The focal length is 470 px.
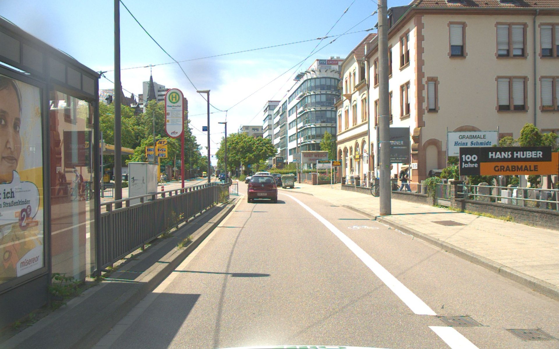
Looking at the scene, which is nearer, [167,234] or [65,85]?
[65,85]

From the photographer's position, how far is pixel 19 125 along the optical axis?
4.28m

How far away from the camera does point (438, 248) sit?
32.4 feet

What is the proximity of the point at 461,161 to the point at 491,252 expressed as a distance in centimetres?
937

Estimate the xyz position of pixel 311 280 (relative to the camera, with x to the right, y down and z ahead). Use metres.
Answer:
(0.39, 1.50, 6.79)

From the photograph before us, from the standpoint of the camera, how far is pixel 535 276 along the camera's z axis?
6761 millimetres

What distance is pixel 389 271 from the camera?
751 centimetres

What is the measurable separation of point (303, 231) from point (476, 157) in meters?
8.42

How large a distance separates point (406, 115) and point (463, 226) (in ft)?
67.8

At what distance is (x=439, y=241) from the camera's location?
10.4 m

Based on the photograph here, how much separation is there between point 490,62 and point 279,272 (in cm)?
2803

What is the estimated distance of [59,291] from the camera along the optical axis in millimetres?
4702

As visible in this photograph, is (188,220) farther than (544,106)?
No

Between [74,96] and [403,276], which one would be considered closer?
[74,96]

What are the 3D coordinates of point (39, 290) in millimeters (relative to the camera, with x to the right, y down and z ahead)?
(-2361, 1097, 4538)

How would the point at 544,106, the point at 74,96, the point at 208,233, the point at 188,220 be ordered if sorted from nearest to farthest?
the point at 74,96, the point at 208,233, the point at 188,220, the point at 544,106

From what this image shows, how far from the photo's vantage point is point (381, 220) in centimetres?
1561

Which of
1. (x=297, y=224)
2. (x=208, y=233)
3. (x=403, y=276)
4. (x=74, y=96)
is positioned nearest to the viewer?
(x=74, y=96)

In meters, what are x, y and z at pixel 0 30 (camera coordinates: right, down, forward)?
(-2.34, -1.12, 3.89)

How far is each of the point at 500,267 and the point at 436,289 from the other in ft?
6.07

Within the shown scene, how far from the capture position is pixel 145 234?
8.46 meters

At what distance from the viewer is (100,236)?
20.2 ft

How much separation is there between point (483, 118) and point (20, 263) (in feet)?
101
